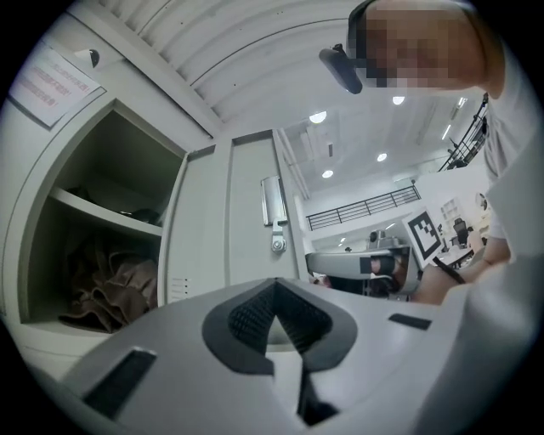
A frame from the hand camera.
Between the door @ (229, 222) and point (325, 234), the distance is 5.697 m.
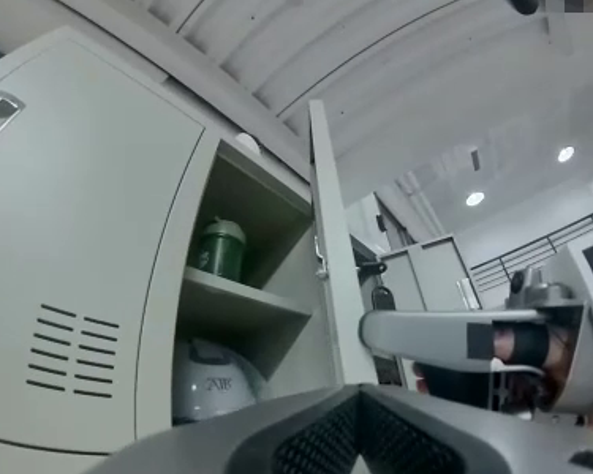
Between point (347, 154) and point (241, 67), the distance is 0.835 m.
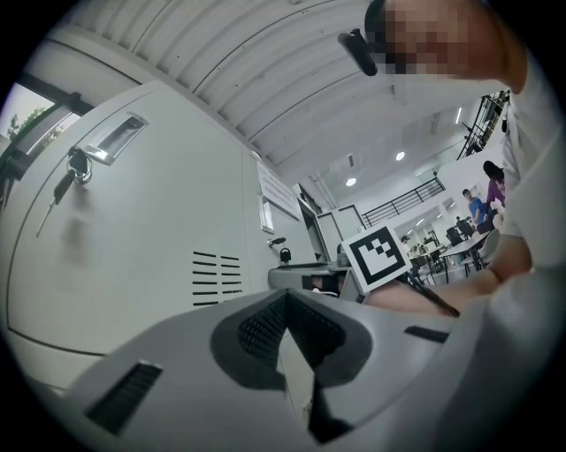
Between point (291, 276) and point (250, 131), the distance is 1.481 m.
